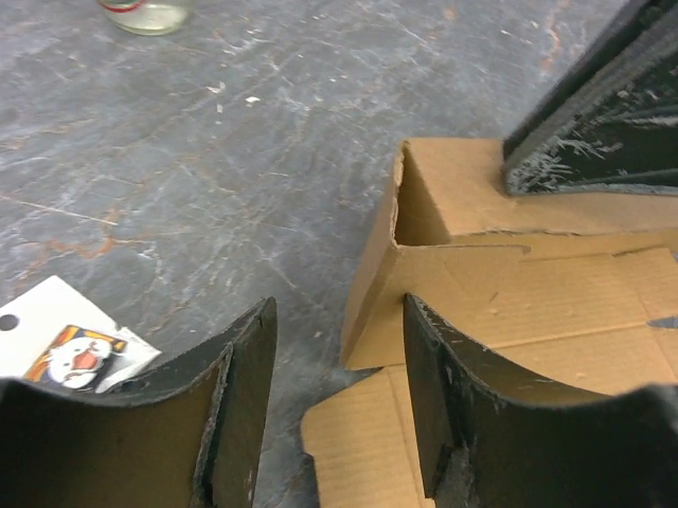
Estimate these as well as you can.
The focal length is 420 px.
**Question:** I'd like the distance from the camera to the point at [501, 305].
[1] 455 mm
[2] 232 mm
[3] 892 mm
[4] 1746 mm
**Answer:** 2

**Question:** What's the distance to the point at [253, 478] from the camera position?
[1] 110 mm
[2] 229 mm
[3] 474 mm
**Answer:** 1

**Question:** Please report the distance between the lens and the point at [71, 324].
[1] 36 mm
[2] 104 mm
[3] 177 mm
[4] 61 mm
**Answer:** 3

**Question:** 210 mm: is the point at [338, 88] farther than that from the camera?
[1] Yes
[2] No
**Answer:** 1

**Question:** For this image, determine the depth of the point at [523, 52].
[1] 381 mm
[2] 808 mm
[3] 555 mm
**Answer:** 1

**Question:** What depth would a depth sensor at the camera report for the point at [196, 336]?
[1] 191 mm
[2] 354 mm
[3] 103 mm
[4] 56 mm
**Answer:** 1

